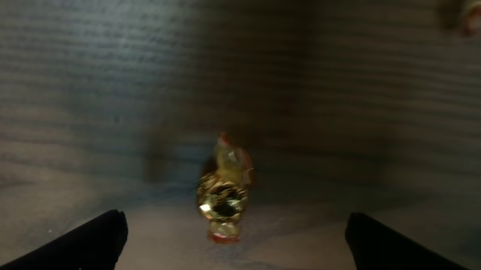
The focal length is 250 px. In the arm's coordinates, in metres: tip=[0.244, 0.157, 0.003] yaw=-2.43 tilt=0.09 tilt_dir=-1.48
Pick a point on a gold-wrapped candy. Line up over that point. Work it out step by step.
Gold-wrapped candy: at (224, 196)
Where the gripper would land: (239, 206)
Gap right in the picture ≈ -0.006 m
Gap up in the picture ≈ 0.004 m
Picture right, in the arm's axes = (cos(yaw), sin(yaw)) = (cos(-2.43), sin(-2.43)) = (-0.757, -0.653)
Picture up, in the arm's axes = (-sin(yaw), cos(yaw)) = (0.653, -0.757)
Move = gap right × picture right + gap up × picture up = -0.006 × (-0.757, -0.653) + 0.004 × (0.653, -0.757) = (0.007, 0.001) m
Goal = tip + move = (0.244, 0.157) + (0.007, 0.001) = (0.251, 0.158) m
Distance to move = √(0.007² + 0.001²) = 0.007 m
Lined up already (within 0.02 m)? 0.007 < 0.02, so yes
